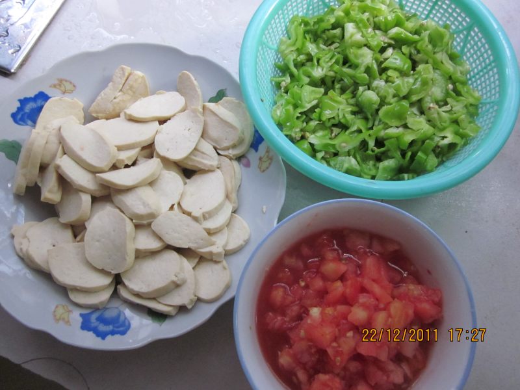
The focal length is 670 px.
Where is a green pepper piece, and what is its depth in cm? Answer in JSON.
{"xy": [395, 113], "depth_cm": 54.3}
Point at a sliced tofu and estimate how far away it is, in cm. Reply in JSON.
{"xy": [127, 132], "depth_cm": 53.9}
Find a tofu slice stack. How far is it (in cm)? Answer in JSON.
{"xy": [136, 194], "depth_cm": 51.5}
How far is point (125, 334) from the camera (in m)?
0.493
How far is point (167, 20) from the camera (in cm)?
64.4
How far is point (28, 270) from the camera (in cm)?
51.3
